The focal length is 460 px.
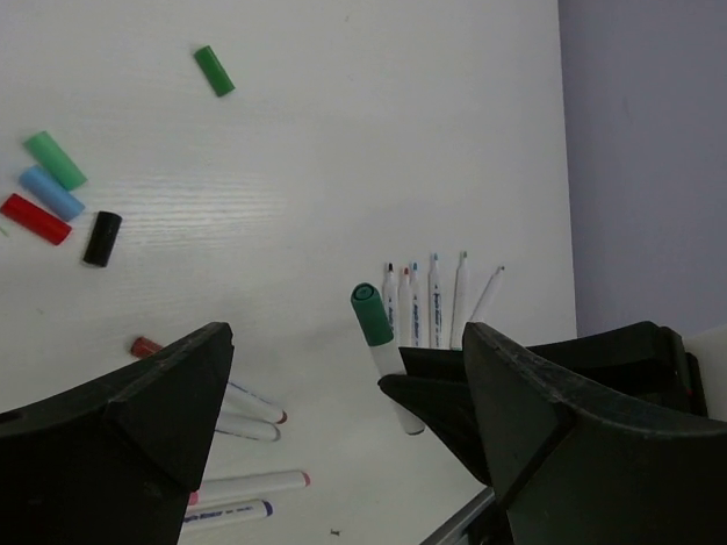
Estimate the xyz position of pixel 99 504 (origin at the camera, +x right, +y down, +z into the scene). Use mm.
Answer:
(-45, 40, 76)

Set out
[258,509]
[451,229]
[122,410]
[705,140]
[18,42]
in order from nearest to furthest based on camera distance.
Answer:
[122,410] → [18,42] → [258,509] → [451,229] → [705,140]

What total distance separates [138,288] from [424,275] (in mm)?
271

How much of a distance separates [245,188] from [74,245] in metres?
0.113

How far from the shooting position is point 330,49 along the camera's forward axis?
1.229 ft

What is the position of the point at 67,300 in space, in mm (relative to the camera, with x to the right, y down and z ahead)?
(-160, 15, 244)

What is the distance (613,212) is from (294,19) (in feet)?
1.916

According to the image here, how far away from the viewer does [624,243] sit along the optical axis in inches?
27.81

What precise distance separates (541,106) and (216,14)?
492mm

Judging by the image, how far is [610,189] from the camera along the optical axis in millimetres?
710

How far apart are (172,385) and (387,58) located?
39.4 cm

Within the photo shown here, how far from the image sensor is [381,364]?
0.211 metres

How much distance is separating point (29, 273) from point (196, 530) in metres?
0.188

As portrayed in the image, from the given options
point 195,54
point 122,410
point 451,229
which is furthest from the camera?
point 451,229

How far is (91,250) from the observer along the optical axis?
24.8cm

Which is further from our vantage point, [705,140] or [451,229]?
[705,140]

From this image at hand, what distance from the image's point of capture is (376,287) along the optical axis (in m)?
0.410

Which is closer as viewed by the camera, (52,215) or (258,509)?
(52,215)

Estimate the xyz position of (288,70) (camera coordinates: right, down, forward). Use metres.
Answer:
(-0.057, -0.153, 0.346)

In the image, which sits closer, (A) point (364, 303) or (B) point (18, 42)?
(A) point (364, 303)

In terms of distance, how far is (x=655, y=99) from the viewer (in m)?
0.654

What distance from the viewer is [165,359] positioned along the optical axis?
0.349 ft

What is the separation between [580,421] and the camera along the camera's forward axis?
71mm
